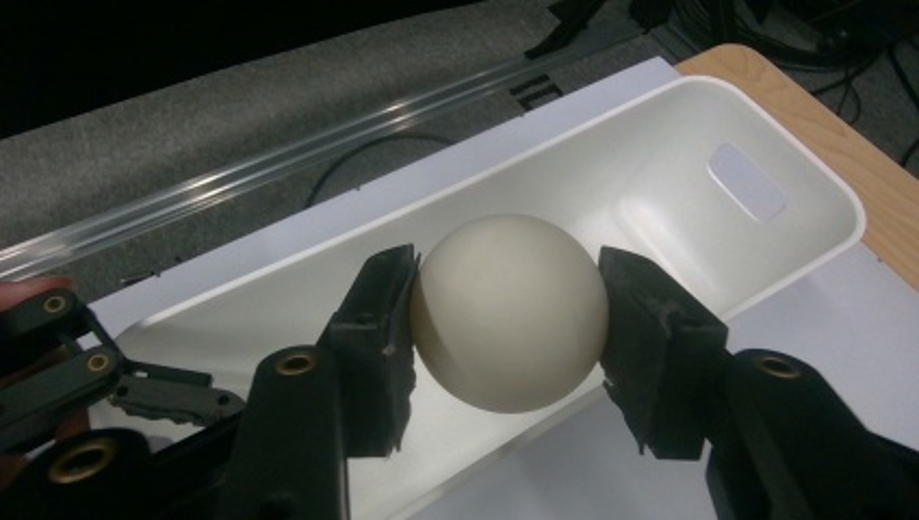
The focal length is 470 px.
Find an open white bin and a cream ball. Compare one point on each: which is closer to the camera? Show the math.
Open white bin: at (748, 139), depth ≈ 20.9 cm
Cream ball: at (506, 313), depth ≈ 8.3 cm
Compare the depths: 8.3 < 20.9
Answer: cream ball
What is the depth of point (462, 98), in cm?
121.4
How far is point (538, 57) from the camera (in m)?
1.216
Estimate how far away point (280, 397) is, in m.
0.063
